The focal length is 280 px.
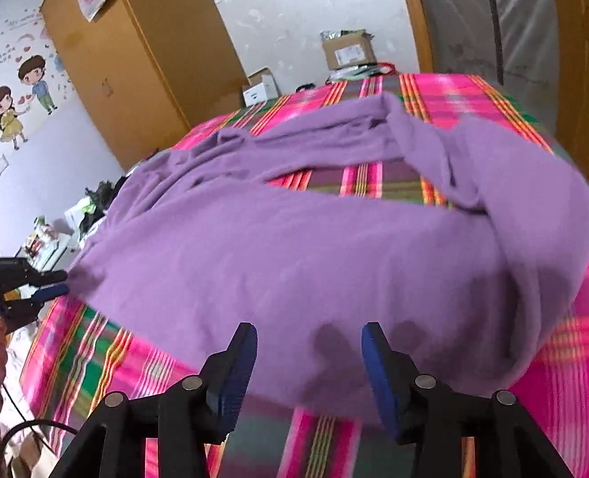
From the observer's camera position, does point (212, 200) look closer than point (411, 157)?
No

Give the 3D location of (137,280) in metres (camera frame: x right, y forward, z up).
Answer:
(-0.169, 0.261, -0.041)

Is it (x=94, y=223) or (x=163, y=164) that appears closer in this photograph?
(x=163, y=164)

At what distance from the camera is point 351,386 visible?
13.4cm

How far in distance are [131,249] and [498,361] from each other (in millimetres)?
367

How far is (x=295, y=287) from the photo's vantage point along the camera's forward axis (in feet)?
0.61

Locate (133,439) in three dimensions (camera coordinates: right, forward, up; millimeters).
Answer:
(-45, 51, -52)

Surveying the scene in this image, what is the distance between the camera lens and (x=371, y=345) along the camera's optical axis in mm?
97

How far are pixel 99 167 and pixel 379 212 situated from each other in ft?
6.12

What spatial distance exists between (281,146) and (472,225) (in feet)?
0.78

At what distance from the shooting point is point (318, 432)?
0.398ft

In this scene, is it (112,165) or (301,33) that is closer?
(301,33)

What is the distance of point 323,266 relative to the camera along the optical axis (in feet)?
0.62

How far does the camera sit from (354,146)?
28.9 cm

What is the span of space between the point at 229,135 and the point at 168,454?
0.38 m

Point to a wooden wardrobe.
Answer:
(133, 61)

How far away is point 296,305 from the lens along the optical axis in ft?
0.58

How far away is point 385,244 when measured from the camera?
0.606 feet
